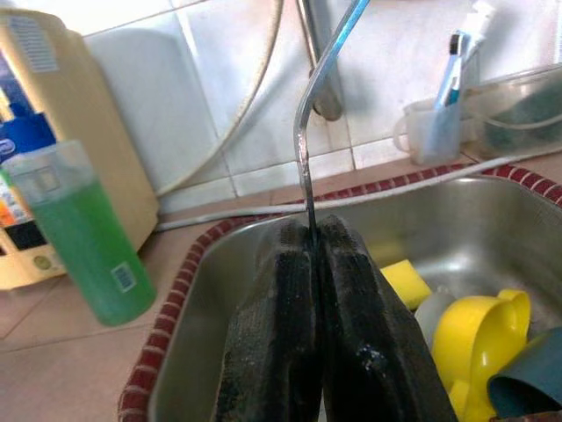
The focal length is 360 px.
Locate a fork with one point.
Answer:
(301, 120)

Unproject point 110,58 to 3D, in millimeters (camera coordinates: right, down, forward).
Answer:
(-231, -208, 477)

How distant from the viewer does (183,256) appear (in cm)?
43.3

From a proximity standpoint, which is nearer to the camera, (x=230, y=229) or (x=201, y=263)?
(x=201, y=263)

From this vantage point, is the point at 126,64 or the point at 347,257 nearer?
the point at 347,257

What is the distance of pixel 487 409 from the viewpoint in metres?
0.307

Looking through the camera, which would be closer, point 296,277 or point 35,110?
point 296,277

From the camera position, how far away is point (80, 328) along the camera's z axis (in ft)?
1.133

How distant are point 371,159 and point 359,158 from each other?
0.68 inches

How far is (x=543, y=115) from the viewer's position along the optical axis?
0.397 metres

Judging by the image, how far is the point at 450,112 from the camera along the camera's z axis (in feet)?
1.461

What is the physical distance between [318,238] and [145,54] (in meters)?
0.485

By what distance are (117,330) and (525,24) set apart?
0.608m

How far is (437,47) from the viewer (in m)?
0.471

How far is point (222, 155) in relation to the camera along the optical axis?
20.93 inches

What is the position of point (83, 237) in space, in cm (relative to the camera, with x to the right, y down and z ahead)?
(-16.7, 2.2, 29.8)

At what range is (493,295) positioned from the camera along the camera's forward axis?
0.438 metres

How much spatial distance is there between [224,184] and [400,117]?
281 mm
